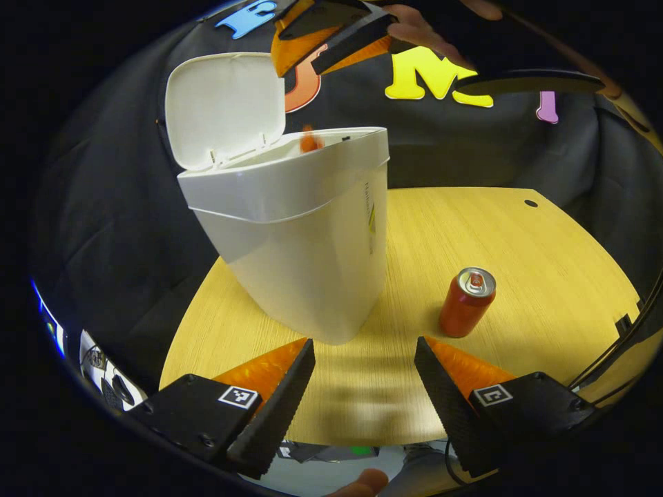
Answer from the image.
Camera-to-point (x=469, y=259) range? Reply in plain English. -> It's 15.0 inches away.
Camera-to-point (x=326, y=328) range? Reply in plain English. -> It's 10.0 inches away.
Camera-to-point (x=362, y=255) range? Reply in plain English. -> It's 9.4 inches away.
